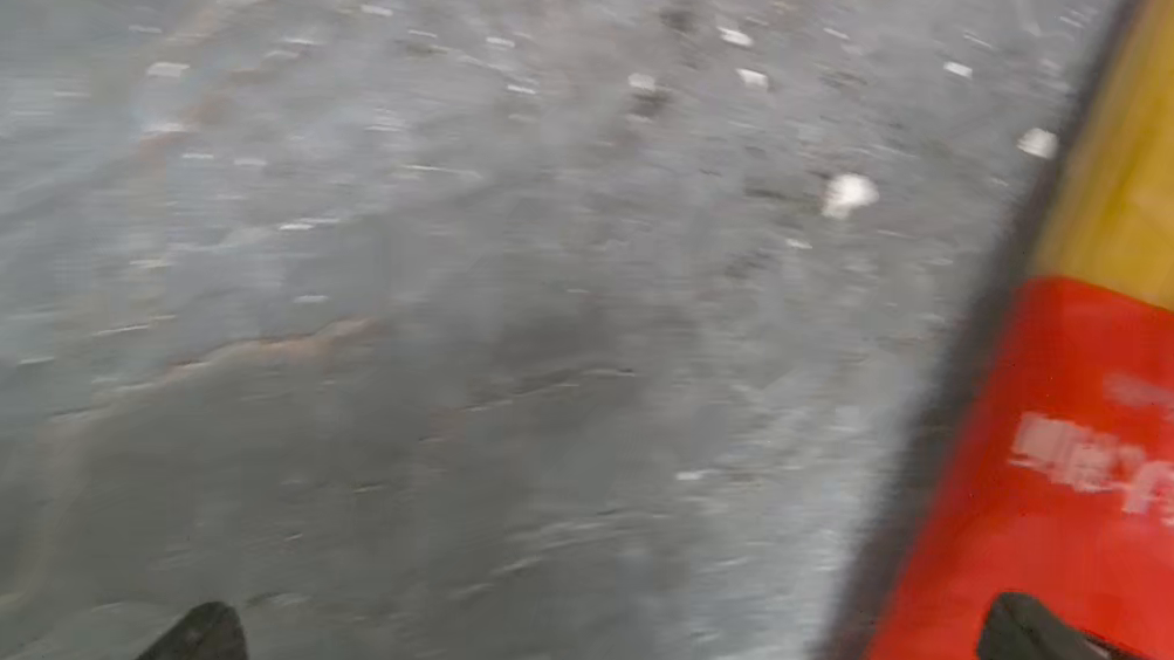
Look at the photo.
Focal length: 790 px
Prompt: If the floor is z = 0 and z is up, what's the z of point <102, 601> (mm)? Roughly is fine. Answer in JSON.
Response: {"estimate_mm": 0}

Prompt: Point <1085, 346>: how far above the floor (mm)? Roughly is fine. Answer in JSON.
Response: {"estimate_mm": 24}

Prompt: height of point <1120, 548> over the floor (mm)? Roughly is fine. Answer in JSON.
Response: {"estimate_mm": 33}

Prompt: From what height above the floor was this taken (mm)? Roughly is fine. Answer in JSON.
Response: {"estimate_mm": 200}

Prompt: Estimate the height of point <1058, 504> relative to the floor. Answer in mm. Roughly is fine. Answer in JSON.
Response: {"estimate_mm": 29}

